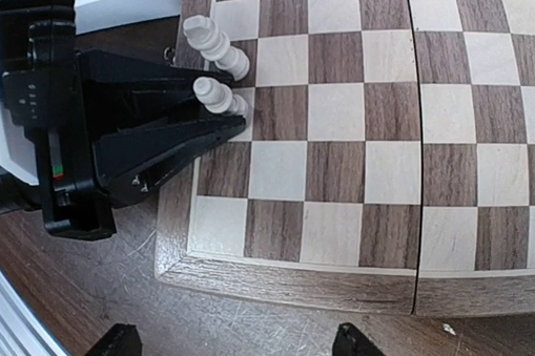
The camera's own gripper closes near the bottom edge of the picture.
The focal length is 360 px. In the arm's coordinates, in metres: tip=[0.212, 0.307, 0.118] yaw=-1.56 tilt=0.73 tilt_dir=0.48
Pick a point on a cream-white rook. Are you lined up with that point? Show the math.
Cream-white rook: pixel (204, 36)
Spot straight below the gripper: (294, 297)
Error right in the image ≈ -0.025 m
Error up in the image ≈ 0.121 m
Image right, in the arm's axes = (cos(yaw), sin(yaw)) = (cos(-1.56), sin(-1.56)) = (0.011, -1.000)
Image up, in the arm's axes = (-sin(yaw), cos(yaw)) = (1.000, 0.011)
Move = error right × image right + error up × image up = -0.025 × (0.011, -1.000) + 0.121 × (1.000, 0.011) = (0.121, 0.026) m
Target = tip + move = (0.212, 0.307) + (0.121, 0.026) = (0.333, 0.333) m
Distance to move = √(0.121² + 0.026²) = 0.124 m
Lined up (within 0.02 m)? 0.124 ≥ 0.02, so no
